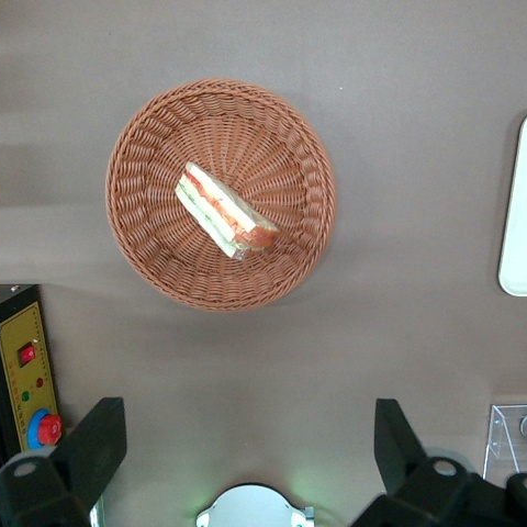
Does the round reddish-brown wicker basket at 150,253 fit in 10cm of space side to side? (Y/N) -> N
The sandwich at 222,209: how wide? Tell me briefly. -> I'd estimate 5.6cm.
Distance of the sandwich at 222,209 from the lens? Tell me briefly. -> It's about 50.1cm away.
